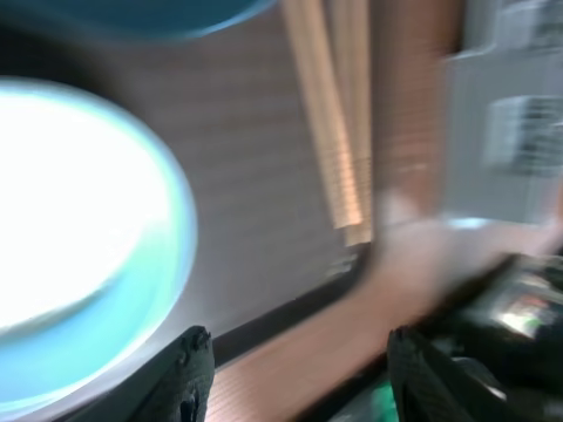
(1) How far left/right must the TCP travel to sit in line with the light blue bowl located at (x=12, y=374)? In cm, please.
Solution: left 11.6 cm
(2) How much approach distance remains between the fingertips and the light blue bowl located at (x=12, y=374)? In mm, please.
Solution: approx. 38 mm
